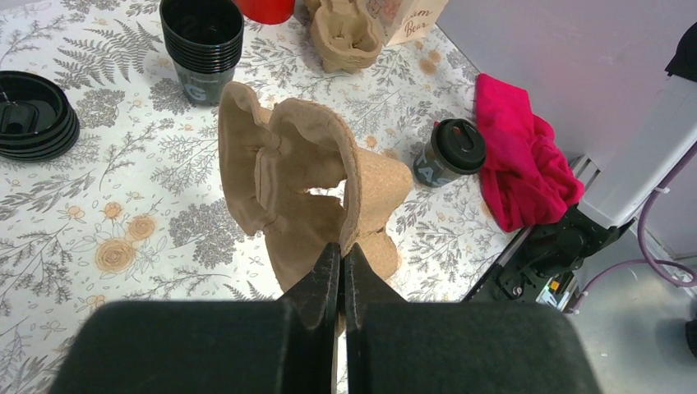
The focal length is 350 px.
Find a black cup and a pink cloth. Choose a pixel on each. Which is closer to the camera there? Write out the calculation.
Black cup: at (201, 26), depth ≈ 43.7 cm
Pink cloth: at (531, 185), depth ≈ 60.9 cm
Compare the depths: 43.7 < 60.9
Closer to the camera: black cup
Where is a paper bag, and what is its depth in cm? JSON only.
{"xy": [408, 16], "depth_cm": 63.6}
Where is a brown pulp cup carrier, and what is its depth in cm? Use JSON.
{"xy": [291, 153], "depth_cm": 16.9}
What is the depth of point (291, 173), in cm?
17.2
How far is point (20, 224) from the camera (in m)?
0.384
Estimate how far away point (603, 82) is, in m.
0.669
